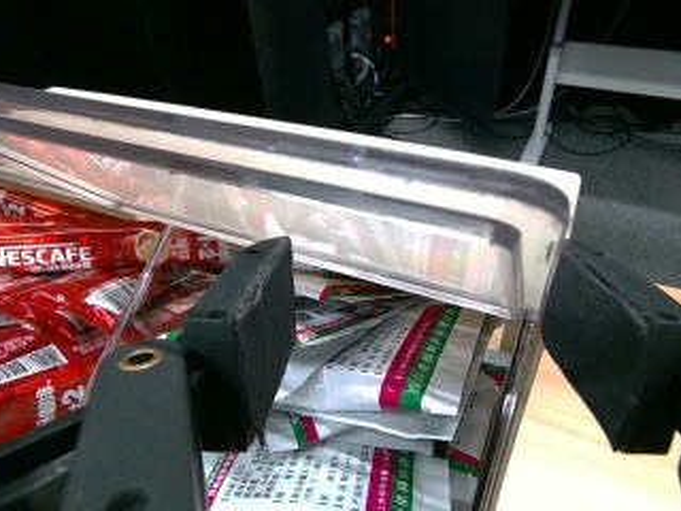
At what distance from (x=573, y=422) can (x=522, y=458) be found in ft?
0.168

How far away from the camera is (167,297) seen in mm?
203

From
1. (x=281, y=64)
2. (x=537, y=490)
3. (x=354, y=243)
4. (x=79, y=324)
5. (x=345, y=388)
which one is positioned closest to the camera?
(x=354, y=243)

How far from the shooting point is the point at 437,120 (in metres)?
2.002

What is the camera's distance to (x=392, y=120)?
2.044 meters

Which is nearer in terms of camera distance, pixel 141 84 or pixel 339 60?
pixel 141 84

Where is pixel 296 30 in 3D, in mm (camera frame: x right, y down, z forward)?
(-113, -600, 1244)

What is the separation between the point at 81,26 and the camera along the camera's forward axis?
1153mm

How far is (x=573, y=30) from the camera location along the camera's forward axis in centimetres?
161.1

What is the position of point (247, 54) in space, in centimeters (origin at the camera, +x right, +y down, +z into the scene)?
(-28.7, -63.3, 148.2)

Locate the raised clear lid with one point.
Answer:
[358,201]

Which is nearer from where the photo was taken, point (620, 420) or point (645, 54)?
point (620, 420)

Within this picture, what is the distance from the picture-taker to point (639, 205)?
4.785ft

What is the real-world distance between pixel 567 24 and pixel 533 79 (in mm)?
333

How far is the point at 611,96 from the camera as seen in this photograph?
1.861 metres

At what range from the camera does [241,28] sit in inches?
56.27

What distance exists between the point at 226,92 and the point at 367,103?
628mm

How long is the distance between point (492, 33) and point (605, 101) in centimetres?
80.1
